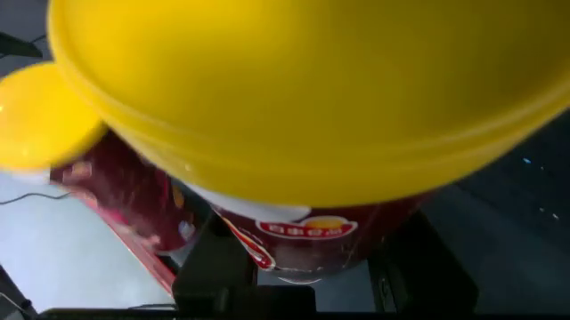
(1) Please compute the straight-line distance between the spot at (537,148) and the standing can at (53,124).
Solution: Roughly 36.1 cm in a straight line.
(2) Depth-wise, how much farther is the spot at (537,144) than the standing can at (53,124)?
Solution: The gap is 12.0 cm.
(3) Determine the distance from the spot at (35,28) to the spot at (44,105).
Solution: Straight line: 53.4 cm.
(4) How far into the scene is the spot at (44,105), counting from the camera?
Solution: I'd say 14.7 cm.
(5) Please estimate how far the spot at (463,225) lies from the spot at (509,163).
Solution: Just about 8.5 cm.
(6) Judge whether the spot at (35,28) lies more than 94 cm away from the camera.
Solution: no
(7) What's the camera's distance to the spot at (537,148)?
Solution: Close to 26.3 cm.
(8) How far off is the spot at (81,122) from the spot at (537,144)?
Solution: I get 34.7 cm.
